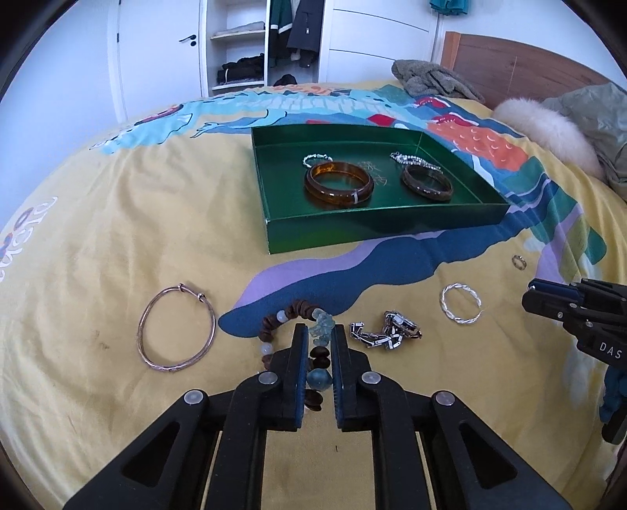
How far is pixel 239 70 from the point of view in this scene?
44.36 inches

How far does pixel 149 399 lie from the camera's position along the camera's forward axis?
0.110m

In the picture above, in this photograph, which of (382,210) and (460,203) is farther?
(460,203)

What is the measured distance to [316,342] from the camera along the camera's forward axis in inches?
4.57

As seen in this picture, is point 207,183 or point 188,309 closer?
point 188,309

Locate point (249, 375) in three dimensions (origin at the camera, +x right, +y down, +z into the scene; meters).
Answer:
(-0.042, 0.066, 0.133)

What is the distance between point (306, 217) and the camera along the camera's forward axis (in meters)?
0.171

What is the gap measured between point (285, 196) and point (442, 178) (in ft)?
0.717

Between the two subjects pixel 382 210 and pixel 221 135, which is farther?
pixel 221 135

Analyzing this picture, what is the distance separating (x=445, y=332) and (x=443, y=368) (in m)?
0.029

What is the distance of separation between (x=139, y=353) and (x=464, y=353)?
23.5 centimetres

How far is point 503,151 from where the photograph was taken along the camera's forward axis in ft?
1.152

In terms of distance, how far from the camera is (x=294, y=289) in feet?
0.557

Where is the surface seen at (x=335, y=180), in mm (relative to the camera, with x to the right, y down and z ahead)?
(19, -99, 262)

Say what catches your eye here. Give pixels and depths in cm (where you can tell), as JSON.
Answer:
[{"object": "grey towel", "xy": [435, 81], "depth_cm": 58.4}, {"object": "twisted silver bangle", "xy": [461, 303]}, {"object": "wooden headboard", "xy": [521, 65]}, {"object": "dark bangle", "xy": [426, 183]}, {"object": "green tray", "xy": [353, 230], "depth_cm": 19.3}, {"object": "fur-trimmed jacket", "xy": [549, 130]}]

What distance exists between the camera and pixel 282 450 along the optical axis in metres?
0.104

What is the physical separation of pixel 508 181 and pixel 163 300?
517 millimetres

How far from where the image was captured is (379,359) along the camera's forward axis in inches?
5.67
